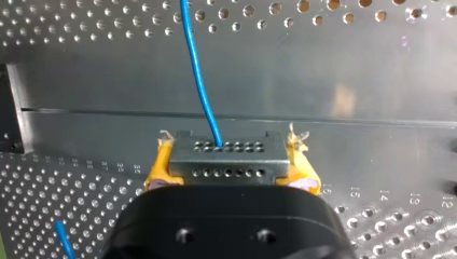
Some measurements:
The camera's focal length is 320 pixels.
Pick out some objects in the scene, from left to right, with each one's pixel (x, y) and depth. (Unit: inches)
perforated metal plate: [88, 195]; 13.9 in
perforated metal plate: [362, 59]; 8.7 in

